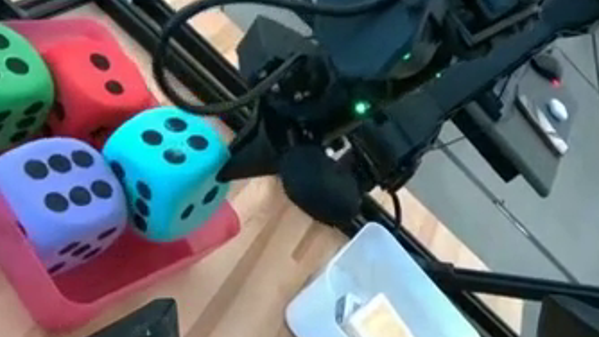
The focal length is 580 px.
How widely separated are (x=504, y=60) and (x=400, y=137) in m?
0.130

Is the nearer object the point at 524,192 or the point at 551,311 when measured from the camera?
the point at 551,311

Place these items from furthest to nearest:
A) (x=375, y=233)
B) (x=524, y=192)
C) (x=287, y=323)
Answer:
(x=524, y=192) > (x=375, y=233) > (x=287, y=323)

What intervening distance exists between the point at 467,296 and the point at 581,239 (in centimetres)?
301.1

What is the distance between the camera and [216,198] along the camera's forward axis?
0.495 metres

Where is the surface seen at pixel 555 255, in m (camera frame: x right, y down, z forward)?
(1.356, 0.462, 3.017)

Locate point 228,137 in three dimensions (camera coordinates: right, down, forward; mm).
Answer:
(-83, -36, 693)

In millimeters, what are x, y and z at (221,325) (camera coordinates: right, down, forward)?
(-72, 146, 530)

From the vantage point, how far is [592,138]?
181.01 inches

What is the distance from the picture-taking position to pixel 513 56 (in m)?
0.597

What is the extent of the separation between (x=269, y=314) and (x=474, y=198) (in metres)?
2.441

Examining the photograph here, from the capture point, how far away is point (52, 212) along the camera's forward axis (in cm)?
40.5

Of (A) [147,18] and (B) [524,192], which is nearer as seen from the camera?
(A) [147,18]

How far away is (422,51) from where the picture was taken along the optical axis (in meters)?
0.358

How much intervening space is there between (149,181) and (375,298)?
27.0 centimetres

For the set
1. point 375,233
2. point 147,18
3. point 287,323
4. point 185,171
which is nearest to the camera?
point 185,171

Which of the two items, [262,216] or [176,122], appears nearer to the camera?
[176,122]

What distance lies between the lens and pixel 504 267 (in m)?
2.649

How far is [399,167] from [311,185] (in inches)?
10.96

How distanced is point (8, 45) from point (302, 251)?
354 mm

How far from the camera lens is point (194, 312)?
1.707 feet

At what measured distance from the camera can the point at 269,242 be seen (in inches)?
24.85

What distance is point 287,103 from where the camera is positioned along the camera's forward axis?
422 mm
